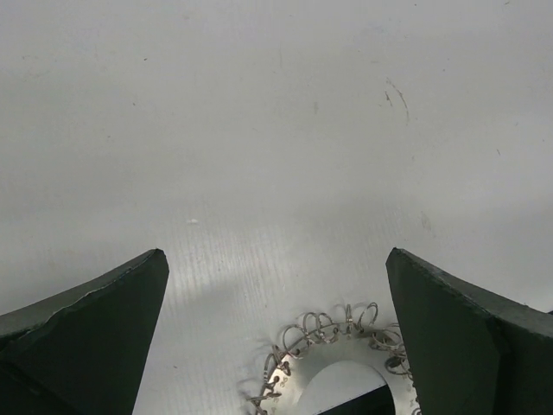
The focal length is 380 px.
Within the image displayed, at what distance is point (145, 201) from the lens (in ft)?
0.799

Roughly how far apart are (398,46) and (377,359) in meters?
0.283

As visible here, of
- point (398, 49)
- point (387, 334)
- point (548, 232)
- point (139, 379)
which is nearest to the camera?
point (139, 379)

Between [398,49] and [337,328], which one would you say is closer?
[337,328]

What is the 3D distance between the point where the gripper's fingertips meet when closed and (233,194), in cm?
12.4

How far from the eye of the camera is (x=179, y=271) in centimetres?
24.2

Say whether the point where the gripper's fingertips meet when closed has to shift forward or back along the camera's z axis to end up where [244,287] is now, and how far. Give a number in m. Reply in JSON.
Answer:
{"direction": "forward", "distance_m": 0.106}

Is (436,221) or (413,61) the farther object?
(413,61)

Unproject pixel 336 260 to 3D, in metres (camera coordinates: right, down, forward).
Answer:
(0.046, 0.040, 0.285)

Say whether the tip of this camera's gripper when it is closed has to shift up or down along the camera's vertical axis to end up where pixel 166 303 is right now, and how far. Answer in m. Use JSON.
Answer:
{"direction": "down", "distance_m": 0.041}

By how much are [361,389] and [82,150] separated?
9.93 inches

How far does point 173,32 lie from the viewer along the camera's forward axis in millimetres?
274

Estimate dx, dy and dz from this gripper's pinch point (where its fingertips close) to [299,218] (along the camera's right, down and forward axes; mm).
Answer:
(16, -12, 132)

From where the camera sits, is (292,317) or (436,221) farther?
(436,221)

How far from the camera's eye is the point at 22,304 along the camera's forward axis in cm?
20.9

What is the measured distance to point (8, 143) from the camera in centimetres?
22.2

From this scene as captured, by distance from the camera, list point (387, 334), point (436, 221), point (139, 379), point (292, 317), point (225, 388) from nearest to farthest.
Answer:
point (139, 379)
point (225, 388)
point (292, 317)
point (387, 334)
point (436, 221)

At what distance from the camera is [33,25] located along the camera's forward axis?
240 mm

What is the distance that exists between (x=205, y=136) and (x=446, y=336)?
8.36 inches

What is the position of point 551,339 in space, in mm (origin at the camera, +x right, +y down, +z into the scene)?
(46, 22, 61)

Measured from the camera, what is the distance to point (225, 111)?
27.6 centimetres

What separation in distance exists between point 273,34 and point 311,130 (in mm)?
86

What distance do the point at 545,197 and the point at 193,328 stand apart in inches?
15.30

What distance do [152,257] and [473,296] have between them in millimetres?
102

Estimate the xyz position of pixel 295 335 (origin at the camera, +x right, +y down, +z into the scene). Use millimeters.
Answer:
(13, 89, 261)

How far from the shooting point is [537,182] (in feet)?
1.302

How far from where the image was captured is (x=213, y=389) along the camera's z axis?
23.5cm
